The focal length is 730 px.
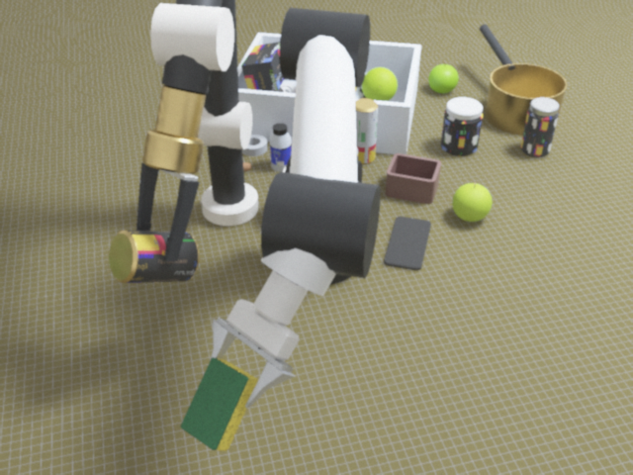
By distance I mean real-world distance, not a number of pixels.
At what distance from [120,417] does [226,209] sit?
1.537ft

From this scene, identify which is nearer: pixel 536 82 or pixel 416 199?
pixel 416 199

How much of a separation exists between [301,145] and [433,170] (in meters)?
0.67

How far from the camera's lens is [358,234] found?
77.4 centimetres

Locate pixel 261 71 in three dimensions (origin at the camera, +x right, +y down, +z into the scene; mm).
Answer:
(-120, -362, 1599)

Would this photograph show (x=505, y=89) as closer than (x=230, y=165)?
No

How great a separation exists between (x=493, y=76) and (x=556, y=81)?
147 millimetres

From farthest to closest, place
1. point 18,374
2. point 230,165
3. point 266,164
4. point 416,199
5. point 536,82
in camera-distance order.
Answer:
point 536,82, point 266,164, point 416,199, point 230,165, point 18,374

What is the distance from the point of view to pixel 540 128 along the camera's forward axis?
1538 mm

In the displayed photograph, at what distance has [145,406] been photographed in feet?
3.55

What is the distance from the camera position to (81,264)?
52.22 inches

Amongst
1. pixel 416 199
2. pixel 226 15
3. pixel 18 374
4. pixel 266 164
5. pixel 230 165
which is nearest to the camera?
pixel 226 15

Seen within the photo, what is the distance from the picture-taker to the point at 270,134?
1.63 meters

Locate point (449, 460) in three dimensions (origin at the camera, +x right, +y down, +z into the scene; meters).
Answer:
(0.183, 0.308, 1.010)

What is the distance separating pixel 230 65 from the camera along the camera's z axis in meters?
1.25

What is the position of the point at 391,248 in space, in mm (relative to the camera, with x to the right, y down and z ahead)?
(137, 21, 1344)

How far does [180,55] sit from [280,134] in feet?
1.76

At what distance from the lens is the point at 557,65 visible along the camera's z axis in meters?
1.93

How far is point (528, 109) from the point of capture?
1.56 meters

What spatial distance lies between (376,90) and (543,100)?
355 millimetres

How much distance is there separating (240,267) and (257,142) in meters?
0.41

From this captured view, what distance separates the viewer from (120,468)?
100.2cm

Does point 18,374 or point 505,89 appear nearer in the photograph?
point 18,374
